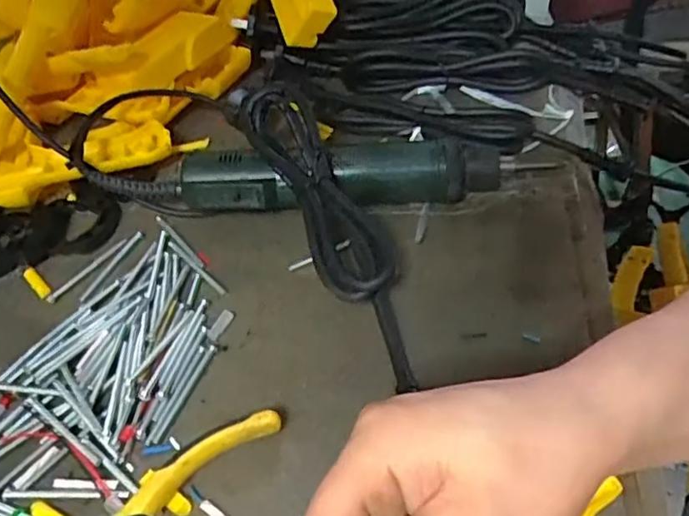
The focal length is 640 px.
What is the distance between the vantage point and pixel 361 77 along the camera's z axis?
1.739 ft

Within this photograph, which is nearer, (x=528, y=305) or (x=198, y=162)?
(x=528, y=305)

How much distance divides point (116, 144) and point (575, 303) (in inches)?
13.46

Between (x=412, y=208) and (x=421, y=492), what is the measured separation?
0.874ft

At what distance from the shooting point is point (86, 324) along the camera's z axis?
37.2cm

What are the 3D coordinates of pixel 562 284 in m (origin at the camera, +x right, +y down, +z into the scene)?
(0.129, 0.015, 0.379)

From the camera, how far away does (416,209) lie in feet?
1.420

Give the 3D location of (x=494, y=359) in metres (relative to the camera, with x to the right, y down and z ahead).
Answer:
(0.082, 0.055, 0.349)

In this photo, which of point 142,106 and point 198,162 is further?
point 142,106

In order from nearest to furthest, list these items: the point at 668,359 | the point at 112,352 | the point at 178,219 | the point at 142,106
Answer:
the point at 668,359 → the point at 112,352 → the point at 178,219 → the point at 142,106

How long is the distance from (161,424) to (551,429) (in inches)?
8.34

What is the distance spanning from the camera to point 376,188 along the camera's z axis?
0.424 meters

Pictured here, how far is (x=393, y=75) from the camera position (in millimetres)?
521

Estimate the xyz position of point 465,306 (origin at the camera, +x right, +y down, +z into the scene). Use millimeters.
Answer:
(69, 28, 369)

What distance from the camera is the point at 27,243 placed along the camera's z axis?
1.426ft

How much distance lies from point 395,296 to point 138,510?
0.595ft

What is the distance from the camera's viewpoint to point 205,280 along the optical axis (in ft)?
1.314

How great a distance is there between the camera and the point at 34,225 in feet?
1.443

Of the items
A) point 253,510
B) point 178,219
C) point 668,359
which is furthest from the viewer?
point 178,219

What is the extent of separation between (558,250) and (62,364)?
30.2cm

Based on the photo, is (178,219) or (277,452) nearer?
(277,452)

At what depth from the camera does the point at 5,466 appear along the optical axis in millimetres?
318

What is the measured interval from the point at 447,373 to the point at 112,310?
200 mm
